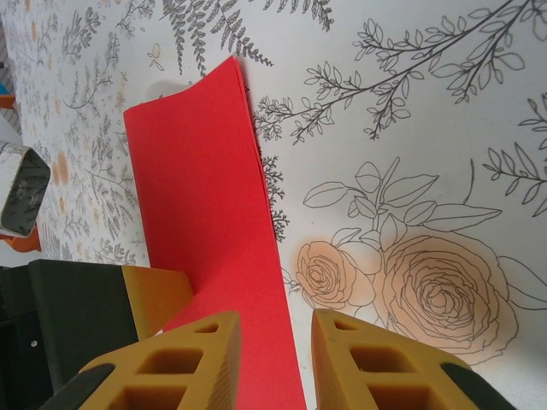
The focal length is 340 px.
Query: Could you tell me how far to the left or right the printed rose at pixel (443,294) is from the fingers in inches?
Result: right: 1.9
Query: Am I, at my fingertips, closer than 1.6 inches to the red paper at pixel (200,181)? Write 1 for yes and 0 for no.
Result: 0
